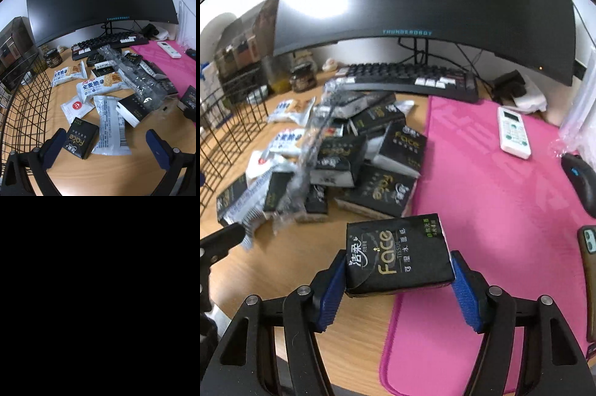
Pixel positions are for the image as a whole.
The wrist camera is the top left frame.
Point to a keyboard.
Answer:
(106, 43)

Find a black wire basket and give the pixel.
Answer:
[20, 104]

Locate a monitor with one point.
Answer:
[100, 13]

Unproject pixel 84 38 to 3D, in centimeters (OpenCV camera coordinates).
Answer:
(-7.3, -30.4, 42.5)

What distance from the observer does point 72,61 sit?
345 mm

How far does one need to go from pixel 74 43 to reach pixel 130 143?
1.647 ft

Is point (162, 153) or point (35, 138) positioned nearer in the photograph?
point (162, 153)

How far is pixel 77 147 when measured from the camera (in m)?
0.138

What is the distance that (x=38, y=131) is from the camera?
195mm

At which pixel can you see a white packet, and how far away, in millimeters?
[111, 124], 140 millimeters

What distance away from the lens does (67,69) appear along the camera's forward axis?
25.6 cm

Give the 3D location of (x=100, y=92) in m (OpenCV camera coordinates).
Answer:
(0.006, -0.011, 0.196)

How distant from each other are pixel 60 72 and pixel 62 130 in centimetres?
21.1

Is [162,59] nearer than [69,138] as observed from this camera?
No

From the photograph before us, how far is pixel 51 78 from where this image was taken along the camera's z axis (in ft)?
1.035

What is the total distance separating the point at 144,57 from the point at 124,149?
0.272 m

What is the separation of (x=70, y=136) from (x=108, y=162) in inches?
3.04

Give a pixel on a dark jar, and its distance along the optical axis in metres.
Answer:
(52, 57), 0.322 metres

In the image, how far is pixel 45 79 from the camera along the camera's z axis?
1.051 feet

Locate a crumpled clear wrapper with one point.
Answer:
(131, 74)

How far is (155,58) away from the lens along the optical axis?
0.835ft

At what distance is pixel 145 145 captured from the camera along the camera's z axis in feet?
0.434

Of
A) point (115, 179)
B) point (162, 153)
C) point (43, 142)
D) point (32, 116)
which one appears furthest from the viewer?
point (32, 116)
